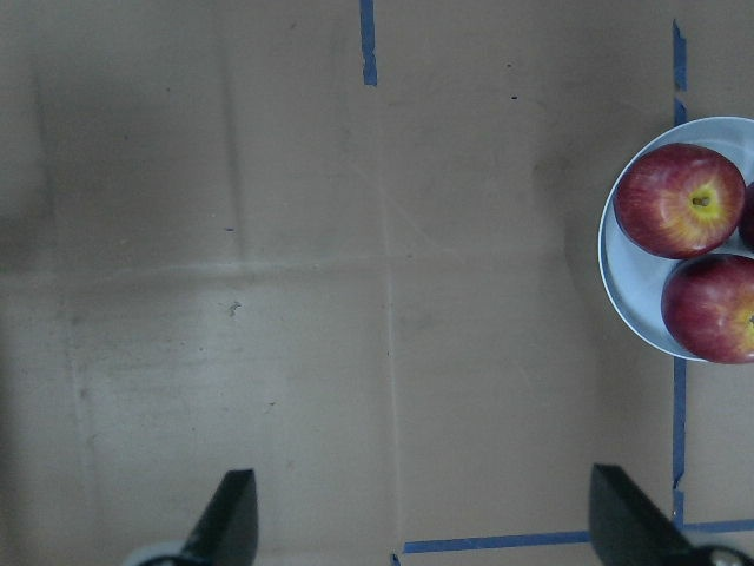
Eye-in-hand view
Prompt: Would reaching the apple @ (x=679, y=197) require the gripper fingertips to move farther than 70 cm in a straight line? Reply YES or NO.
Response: NO

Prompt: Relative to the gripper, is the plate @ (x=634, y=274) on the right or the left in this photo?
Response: right

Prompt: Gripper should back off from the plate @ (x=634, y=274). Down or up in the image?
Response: down

